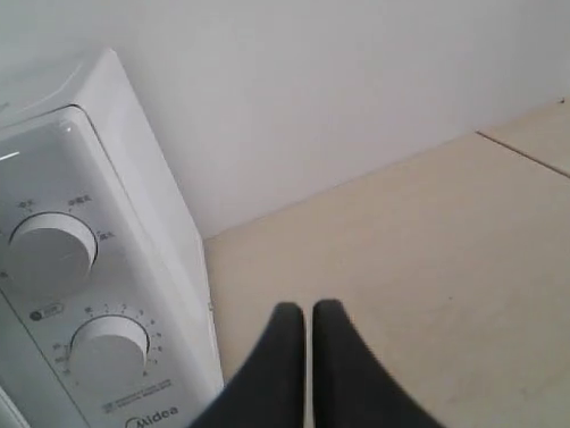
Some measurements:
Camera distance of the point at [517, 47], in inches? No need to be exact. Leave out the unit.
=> 27
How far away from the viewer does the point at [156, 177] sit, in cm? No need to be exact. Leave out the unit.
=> 48
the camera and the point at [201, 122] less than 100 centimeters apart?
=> Yes
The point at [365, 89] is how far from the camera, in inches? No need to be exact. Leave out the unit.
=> 26
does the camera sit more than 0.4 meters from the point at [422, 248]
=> Yes
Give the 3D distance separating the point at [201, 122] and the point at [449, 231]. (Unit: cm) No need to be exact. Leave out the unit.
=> 30
